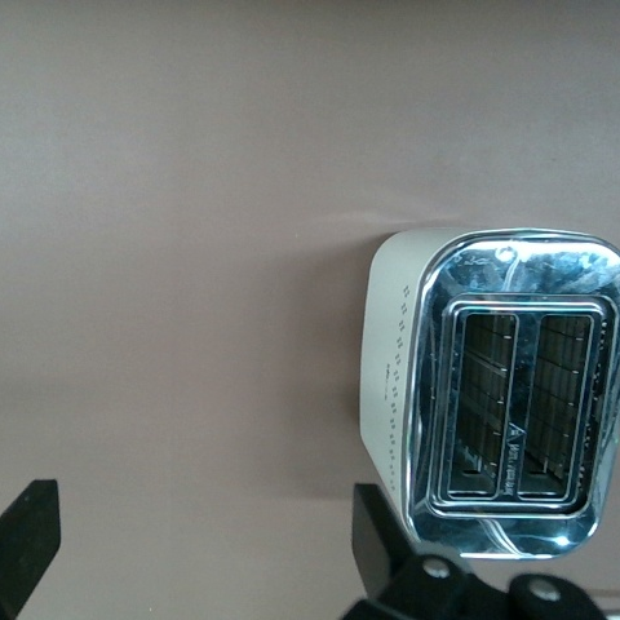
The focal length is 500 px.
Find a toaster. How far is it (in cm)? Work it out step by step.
Pixel: (496, 349)
Edges: (479, 557), (506, 230)
Span in the image = sqrt((506 - 479)**2 + (557 - 230)**2) = 328 px
Real span ~ 24.1 cm
Distance from the camera = focal length * real span / span in the image = 500 * 24.1 / 328 = 36.7 cm
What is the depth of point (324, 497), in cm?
55.9
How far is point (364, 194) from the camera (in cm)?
50.3
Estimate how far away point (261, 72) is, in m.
0.49
